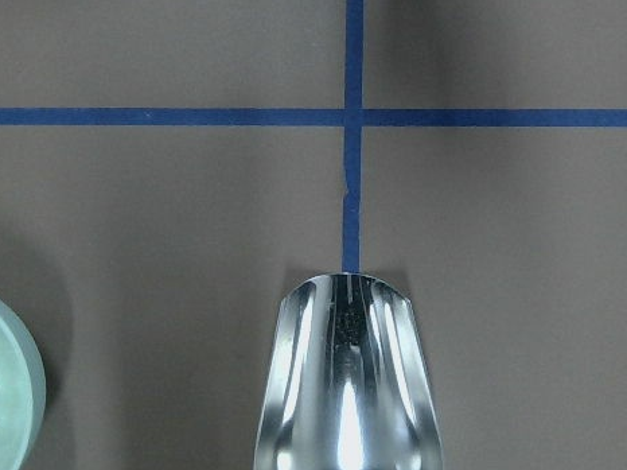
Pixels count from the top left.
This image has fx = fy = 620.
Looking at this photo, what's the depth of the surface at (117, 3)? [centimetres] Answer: 36.2 centimetres
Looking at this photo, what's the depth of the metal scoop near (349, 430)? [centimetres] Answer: 33.3 centimetres
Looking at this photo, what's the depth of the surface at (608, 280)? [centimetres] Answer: 35.1 centimetres
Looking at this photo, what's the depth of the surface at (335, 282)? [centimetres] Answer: 34.9 centimetres
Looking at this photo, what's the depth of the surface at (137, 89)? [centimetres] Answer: 36.2 centimetres
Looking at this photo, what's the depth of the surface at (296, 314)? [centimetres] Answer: 34.7 centimetres
